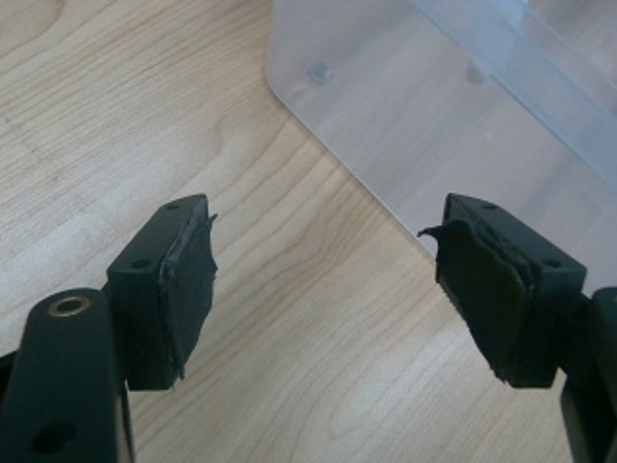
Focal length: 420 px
### is the surface at (307, 130) behind the surface at (529, 20) depth-wise
Yes

### Give the depth of the surface at (276, 215) relative to the camera.
Around 0.181 metres

### Report the depth value at the surface at (274, 80).
Around 0.192 metres

### I need to know: is the surface at (409, 178) over 0.3 metres from the camera?
No

### How far off is the surface at (361, 126) from whoever took this picture?
Around 0.169 metres

### What distance separates the surface at (313, 278) from the camera?
Around 0.175 metres

